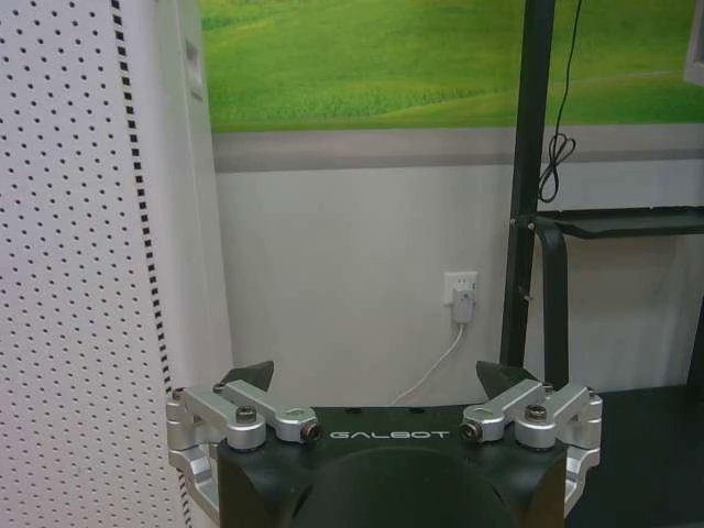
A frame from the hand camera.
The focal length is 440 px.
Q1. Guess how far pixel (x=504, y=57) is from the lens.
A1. 94.5cm.

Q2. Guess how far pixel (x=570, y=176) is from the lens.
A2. 102.8cm.

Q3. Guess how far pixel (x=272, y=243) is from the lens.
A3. 100.5cm.

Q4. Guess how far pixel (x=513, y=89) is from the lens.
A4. 96.3cm.

